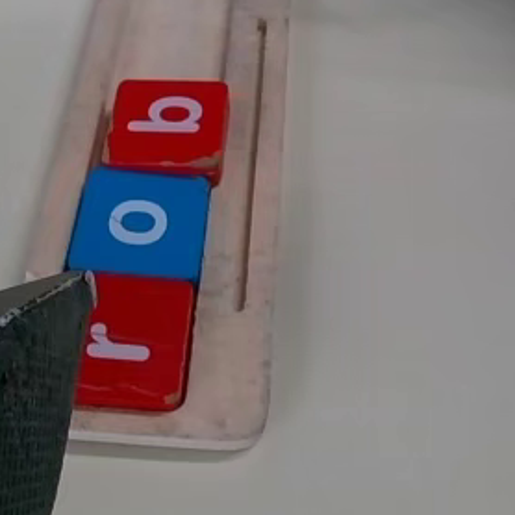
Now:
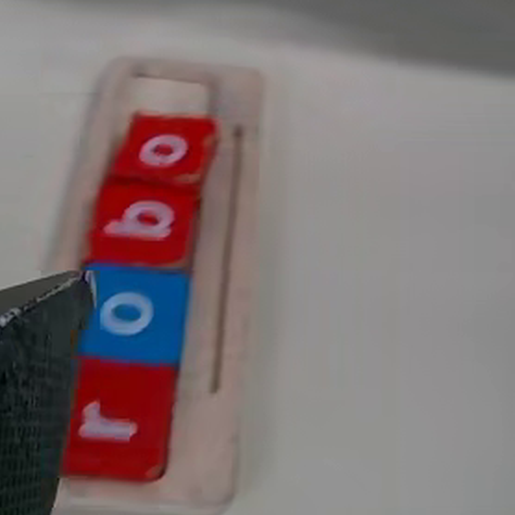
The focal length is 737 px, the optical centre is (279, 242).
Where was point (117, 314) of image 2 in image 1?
[128, 223]
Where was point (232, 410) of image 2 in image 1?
[261, 331]
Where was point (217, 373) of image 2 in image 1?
[243, 289]
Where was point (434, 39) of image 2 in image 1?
out of view
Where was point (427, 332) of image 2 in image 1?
[479, 246]
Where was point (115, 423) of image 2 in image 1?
[127, 346]
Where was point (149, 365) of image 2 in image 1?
[164, 280]
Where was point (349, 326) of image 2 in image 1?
[391, 240]
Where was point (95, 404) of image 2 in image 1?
[101, 327]
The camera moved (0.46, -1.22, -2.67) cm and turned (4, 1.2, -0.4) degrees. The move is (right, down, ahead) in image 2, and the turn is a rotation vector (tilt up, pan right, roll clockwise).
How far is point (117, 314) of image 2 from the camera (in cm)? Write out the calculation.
In image 1: (128, 223)
Lens distortion: small
Corrected for the turn = (128, 223) rotated by (-4, -1.2, 0.4) degrees = (112, 273)
Shift in y = 273 − 314 = -41 px
Pixels from centre = 273 − 242 = 31 px
Depth = (focal length × move down − pixels from centre × move ahead) ÷ shift = (737 × (-1.22) − 31 × (-2.67)) ÷ (-41) = (-899.14 − (-82.77)) ÷ (-41) = -816.37 ÷ (-41) = 19.9 cm
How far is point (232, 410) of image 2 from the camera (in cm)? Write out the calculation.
In image 1: (261, 331)
Lens distortion: small
Corrected for the turn = (261, 331) rotated by (-4, -1.2, 0.4) degrees = (244, 384)
Shift in y = 384 − 410 = -26 px
Pixels from centre = 384 − 242 = 142 px
Depth = (focal length × move down − pixels from centre × move ahead) ÷ shift = (737 × (-1.22) − 142 × (-2.67)) ÷ (-26) = (-899.14 − (-379.14)) ÷ (-26) = -520 ÷ (-26) = 20.0 cm
